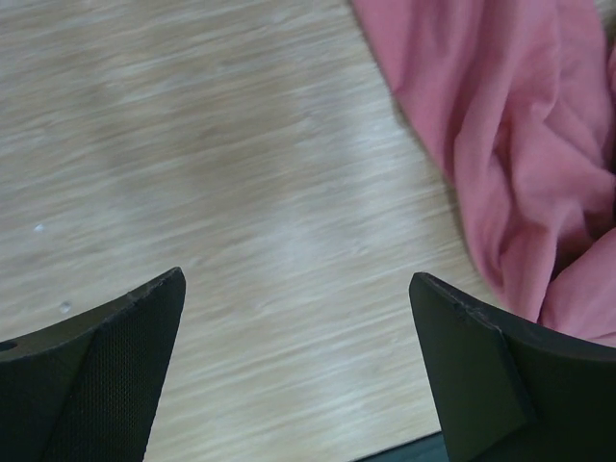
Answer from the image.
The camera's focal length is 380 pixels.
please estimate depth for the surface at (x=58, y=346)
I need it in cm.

7.5 centimetres.

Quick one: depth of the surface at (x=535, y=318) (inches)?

9.2 inches.

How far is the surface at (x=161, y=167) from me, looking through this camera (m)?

0.222 metres.

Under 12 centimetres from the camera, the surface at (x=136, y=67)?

No.

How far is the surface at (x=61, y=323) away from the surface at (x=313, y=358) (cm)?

21.2 centimetres.

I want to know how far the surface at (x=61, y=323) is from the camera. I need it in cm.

9.2 centimetres.

